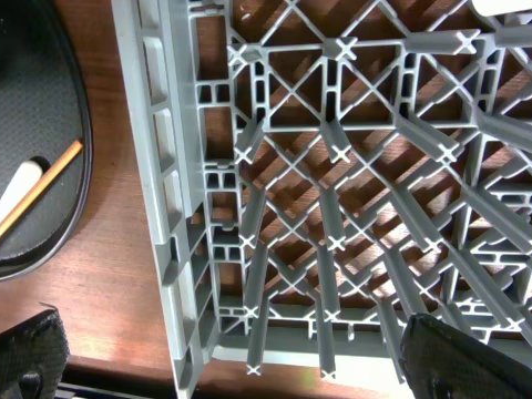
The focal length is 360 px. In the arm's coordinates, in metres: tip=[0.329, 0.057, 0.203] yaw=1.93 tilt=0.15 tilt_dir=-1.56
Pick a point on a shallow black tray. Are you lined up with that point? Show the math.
Shallow black tray: at (2, 92)
Spot straight below the gripper: (273, 153)
Offset right in the picture ≈ -0.234 m
Offset up in the picture ≈ 0.040 m
Picture right, in the arm's axes = (cos(yaw), sin(yaw)) = (cos(1.93), sin(1.93)) = (-0.352, 0.936)
Picture up, in the arm's axes = (-sin(yaw), cos(yaw)) = (-0.936, -0.352)
Move = offset right * picture right + offset up * picture up = -0.234 * (-0.352, 0.936) + 0.040 * (-0.936, -0.352) = (0.045, -0.233) m
New position = tip + move = (0.329, 0.057) + (0.045, -0.233) = (0.374, -0.176) m
Distance to move = sqrt(0.045^2 + (-0.233)^2) = 0.237 m
Lined up (within 0.02 m)? 0.237 >= 0.02, so no
